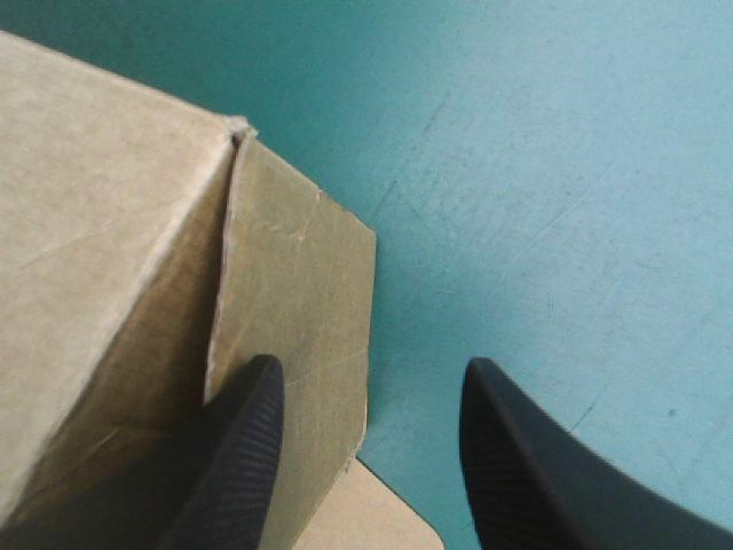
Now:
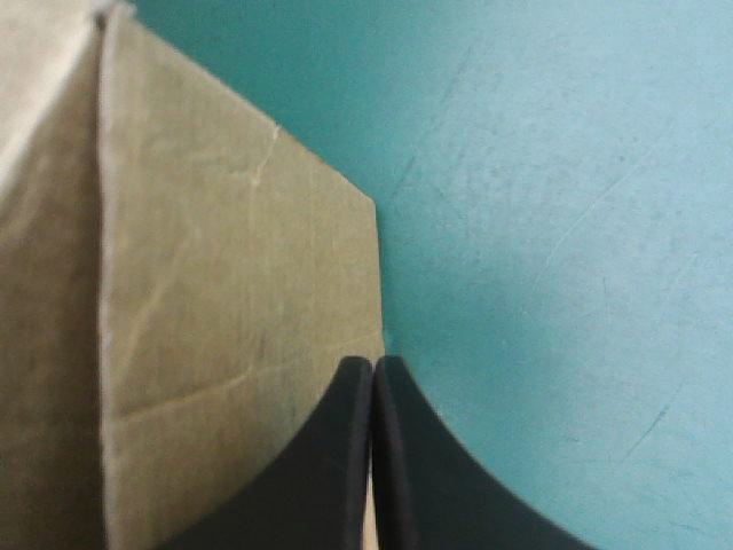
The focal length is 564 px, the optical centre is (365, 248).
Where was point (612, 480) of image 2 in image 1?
hidden
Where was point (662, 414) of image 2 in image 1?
[590, 408]
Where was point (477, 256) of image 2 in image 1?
[444, 268]
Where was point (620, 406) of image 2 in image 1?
[556, 401]
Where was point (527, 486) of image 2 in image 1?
hidden
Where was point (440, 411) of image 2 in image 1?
[406, 401]
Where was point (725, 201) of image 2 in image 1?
[649, 234]
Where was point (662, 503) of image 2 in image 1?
hidden
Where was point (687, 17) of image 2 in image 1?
[628, 80]
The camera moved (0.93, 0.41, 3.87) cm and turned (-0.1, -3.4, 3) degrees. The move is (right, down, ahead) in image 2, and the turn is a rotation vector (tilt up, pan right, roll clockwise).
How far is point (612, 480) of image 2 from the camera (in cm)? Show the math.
Match in image 1: hidden, so can't triangulate
Depth by eye ≈ 23.7 cm
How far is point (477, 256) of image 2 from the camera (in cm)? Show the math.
Match in image 1: (444, 268)
Lens distortion: small
With the camera's turn undone = (444, 268) rotated by (0.1, 3.4, -3) degrees = (479, 262)
Disparity in y = 262 - 256 = 6 px, too small to triangulate
Depth by eye ≈ 24.9 cm
